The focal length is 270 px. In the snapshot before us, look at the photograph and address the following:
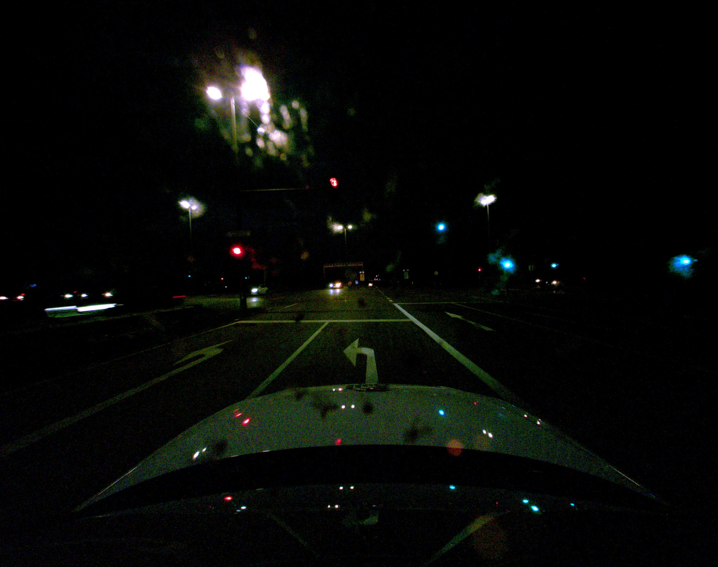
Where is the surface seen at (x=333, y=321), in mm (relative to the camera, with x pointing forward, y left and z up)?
(10458, 1170, -1525)

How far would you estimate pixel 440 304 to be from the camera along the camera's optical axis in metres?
16.7

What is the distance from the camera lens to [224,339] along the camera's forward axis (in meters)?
7.52

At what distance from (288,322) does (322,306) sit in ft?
22.2

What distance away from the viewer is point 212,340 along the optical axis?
7.45 metres

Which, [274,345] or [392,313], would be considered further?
[392,313]

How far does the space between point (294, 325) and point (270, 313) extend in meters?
4.49

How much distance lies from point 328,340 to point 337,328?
175 centimetres

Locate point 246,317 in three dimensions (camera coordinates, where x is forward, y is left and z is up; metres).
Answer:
(12.15, 5.33, -1.59)

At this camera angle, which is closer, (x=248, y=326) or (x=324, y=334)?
(x=324, y=334)

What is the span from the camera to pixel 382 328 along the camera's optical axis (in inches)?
344

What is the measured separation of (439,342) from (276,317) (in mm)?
7903

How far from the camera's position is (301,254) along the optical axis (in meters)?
48.7

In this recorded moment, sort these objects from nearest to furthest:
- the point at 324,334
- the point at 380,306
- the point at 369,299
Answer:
the point at 324,334
the point at 380,306
the point at 369,299

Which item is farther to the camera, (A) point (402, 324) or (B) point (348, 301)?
(B) point (348, 301)

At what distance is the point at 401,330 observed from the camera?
332 inches

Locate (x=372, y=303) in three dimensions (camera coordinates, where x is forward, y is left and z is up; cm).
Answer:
(1820, -55, -147)

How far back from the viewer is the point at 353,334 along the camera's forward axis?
25.7 ft

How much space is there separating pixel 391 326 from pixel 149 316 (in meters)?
7.53

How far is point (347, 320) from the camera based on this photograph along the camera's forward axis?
10.7 meters

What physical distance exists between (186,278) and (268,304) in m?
20.3

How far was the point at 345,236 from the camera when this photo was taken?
48.5 metres

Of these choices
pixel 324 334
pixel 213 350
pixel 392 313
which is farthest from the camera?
pixel 392 313
